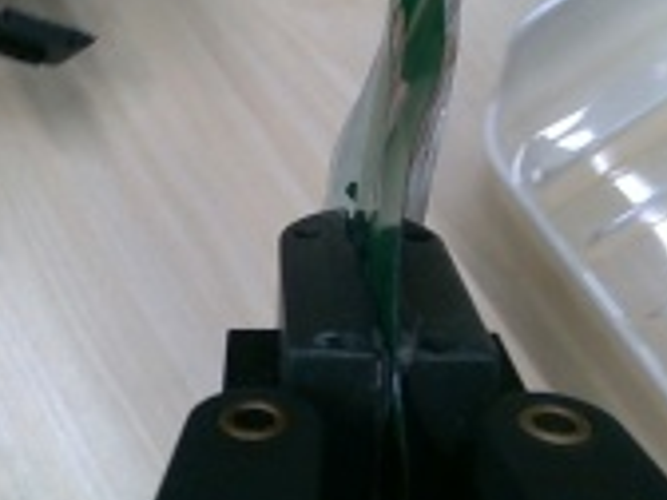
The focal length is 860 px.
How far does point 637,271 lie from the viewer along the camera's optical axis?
33.5 cm

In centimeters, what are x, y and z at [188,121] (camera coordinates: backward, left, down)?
(-36.2, 6.2, -5.5)

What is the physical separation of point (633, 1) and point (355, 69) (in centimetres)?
11.2

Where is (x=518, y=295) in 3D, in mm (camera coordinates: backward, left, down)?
(-337, -70, 17)

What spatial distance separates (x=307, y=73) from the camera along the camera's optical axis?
14.24 inches

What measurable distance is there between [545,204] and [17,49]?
0.698 ft

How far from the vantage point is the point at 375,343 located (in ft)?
0.277

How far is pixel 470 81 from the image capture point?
355 millimetres

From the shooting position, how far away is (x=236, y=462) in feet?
0.221

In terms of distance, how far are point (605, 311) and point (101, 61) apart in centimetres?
23.2

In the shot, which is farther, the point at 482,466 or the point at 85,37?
the point at 85,37

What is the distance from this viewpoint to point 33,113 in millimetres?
368

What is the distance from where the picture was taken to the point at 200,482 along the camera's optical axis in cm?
6.5

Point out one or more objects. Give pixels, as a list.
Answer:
- green-printed pouch (418, 17)

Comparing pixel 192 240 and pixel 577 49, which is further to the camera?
pixel 192 240

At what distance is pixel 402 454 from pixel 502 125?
0.818ft

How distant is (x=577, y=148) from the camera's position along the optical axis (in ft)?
1.134

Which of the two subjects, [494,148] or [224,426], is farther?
[494,148]
